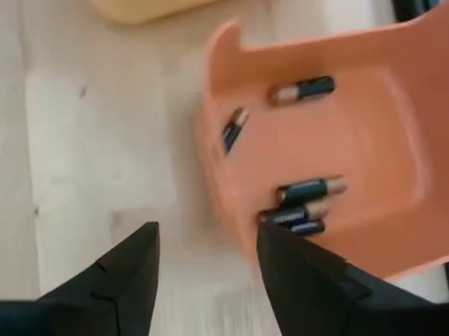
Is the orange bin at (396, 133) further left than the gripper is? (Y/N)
N

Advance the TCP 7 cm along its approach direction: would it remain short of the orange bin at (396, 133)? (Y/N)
Y

